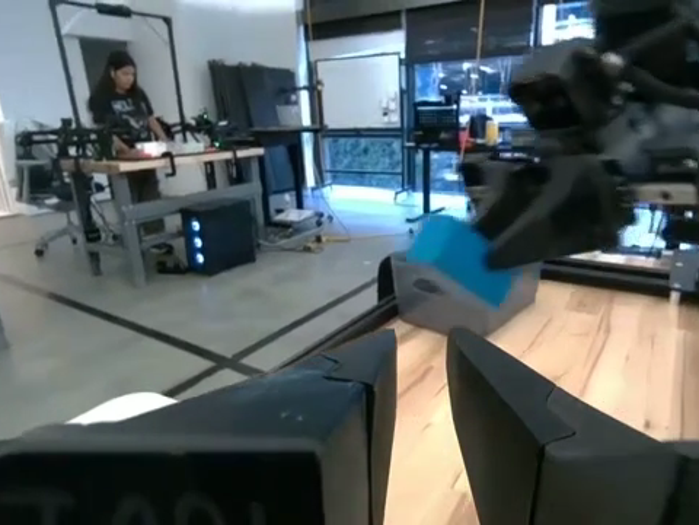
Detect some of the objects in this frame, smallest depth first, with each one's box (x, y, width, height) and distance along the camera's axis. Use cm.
- gray plastic bin: [392, 252, 147, 83]; 57.5 cm
- black computer tower: [181, 200, 77, 76]; 351.0 cm
- office chair: [16, 159, 102, 99]; 390.4 cm
- whiteboard: [316, 54, 84, 76]; 524.9 cm

